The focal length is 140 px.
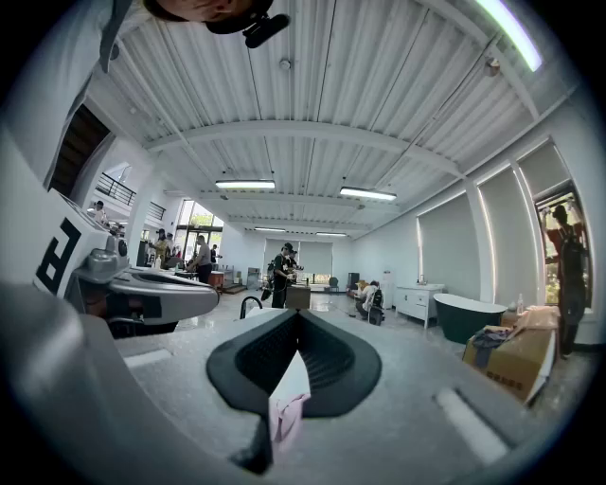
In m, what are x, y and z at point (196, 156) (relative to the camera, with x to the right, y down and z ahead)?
(-1.713, -1.367, 1.870)

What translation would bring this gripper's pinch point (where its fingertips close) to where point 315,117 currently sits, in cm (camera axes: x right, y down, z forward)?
(20.4, -156.1, 135.3)

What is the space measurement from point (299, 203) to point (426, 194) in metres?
2.958

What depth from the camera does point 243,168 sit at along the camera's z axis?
8.095 ft

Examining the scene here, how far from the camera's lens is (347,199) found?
3384mm

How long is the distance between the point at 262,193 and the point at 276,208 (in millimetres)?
950

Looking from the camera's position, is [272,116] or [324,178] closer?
[272,116]

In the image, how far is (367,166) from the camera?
222.8cm

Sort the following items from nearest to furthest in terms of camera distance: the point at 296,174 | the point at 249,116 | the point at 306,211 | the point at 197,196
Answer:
1. the point at 249,116
2. the point at 296,174
3. the point at 197,196
4. the point at 306,211

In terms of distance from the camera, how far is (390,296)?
144.63 inches

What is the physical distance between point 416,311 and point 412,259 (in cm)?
140.5

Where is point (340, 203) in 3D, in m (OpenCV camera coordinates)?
(0.989, -0.881, 3.367)

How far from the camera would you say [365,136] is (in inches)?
59.25

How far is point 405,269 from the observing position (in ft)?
10.976

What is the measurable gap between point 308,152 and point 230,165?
146.7cm

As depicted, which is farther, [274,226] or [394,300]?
[274,226]

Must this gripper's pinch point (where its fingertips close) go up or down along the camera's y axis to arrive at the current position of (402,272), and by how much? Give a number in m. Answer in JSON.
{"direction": "down", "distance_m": 0.872}

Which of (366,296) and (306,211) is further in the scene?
(306,211)

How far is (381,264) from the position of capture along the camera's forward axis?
14.713ft

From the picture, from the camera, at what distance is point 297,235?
5.336 meters

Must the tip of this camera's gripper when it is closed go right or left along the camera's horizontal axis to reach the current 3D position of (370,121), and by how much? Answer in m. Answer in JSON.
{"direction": "right", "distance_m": 0.906}

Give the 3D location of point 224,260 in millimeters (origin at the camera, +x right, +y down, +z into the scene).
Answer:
(-2819, 821, 4988)

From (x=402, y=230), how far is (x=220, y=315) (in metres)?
5.062

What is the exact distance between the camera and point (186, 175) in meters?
2.538

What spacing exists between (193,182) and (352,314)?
5129 millimetres

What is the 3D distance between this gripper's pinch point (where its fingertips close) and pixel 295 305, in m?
2.752

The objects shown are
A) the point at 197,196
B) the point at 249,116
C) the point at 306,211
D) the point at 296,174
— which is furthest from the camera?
the point at 306,211
